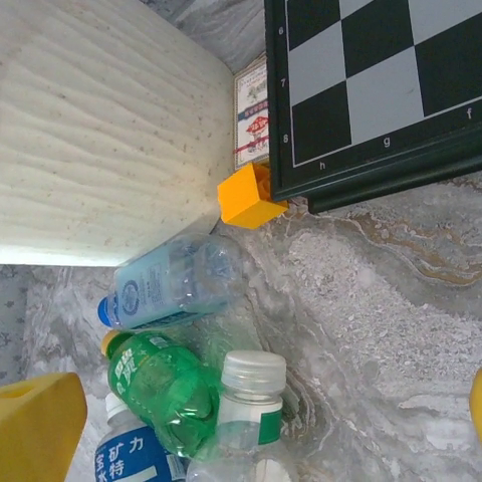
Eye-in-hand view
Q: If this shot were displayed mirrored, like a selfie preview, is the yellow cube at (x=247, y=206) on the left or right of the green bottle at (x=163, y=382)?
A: left
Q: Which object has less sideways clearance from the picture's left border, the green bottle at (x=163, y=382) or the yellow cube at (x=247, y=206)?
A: the green bottle
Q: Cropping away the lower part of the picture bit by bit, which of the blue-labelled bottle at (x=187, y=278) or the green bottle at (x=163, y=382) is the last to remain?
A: the blue-labelled bottle
